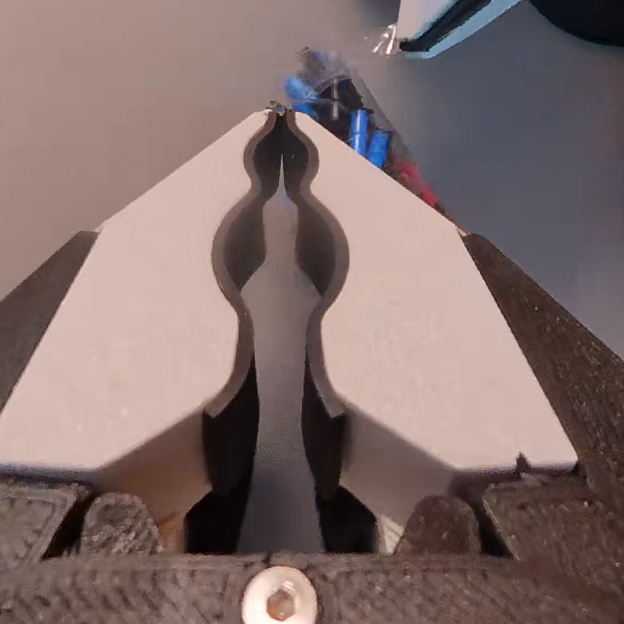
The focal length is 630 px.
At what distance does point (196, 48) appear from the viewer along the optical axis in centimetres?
19.0

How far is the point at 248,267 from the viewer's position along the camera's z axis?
108 mm

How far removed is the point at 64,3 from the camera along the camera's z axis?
0.168 meters

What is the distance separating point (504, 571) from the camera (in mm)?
60

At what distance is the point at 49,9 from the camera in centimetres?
16.6

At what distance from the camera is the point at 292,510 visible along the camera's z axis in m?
0.181

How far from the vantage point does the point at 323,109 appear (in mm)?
152
